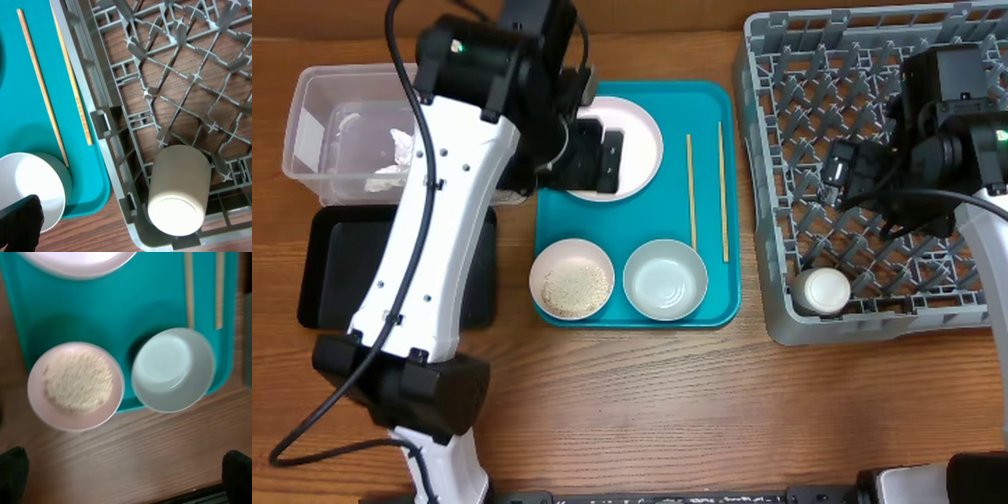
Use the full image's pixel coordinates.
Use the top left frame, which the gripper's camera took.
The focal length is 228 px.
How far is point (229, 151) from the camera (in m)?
0.306
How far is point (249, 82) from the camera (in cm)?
29.3
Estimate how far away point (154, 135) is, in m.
0.321
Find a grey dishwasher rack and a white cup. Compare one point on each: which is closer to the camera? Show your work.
Grey dishwasher rack: at (242, 83), depth ≈ 29.4 cm
White cup: at (179, 189), depth ≈ 21.7 cm
Compare the depths: 21.7 < 29.4
Answer: white cup
